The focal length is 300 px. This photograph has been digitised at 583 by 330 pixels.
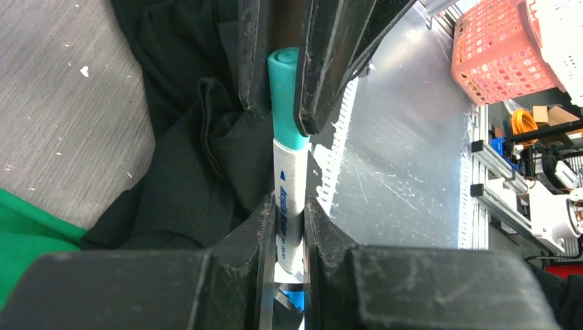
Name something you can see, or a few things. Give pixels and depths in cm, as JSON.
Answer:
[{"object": "pen", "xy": [289, 185], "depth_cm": 12.2}, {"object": "cap", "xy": [284, 97], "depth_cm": 8.6}]

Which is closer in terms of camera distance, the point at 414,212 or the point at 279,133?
the point at 279,133

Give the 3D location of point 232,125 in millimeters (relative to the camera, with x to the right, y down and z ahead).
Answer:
(-55, -38, 276)

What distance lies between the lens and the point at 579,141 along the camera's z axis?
3.011 m

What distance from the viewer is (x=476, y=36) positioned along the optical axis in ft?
2.207

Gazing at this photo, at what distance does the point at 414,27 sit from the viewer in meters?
0.653

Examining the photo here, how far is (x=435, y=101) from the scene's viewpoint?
2.104 feet

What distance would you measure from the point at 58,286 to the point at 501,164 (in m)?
0.877

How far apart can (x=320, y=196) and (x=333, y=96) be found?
330 millimetres

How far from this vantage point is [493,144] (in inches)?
105.35

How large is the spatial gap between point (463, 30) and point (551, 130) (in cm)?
271.1

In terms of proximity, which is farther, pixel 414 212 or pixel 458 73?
pixel 458 73

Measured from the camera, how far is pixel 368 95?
51.4 centimetres

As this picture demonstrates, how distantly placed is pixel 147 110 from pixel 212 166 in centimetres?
9.9

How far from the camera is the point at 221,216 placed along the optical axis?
0.275 meters

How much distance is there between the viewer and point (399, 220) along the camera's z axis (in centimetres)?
49.5

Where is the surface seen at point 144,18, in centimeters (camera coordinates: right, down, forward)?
(-14.9, -15.0, 29.9)

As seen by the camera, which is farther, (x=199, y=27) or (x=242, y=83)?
(x=199, y=27)
